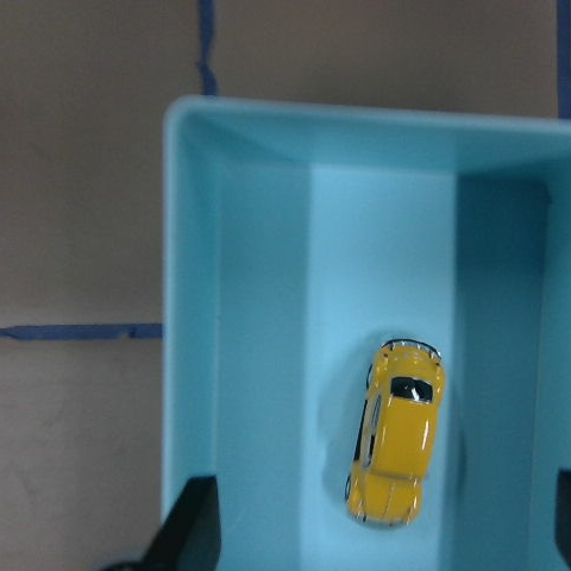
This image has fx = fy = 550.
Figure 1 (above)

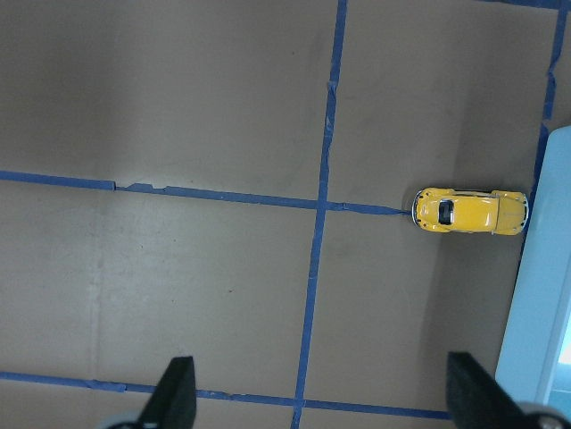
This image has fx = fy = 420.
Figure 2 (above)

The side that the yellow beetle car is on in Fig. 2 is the right.
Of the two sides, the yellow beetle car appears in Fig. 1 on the right.
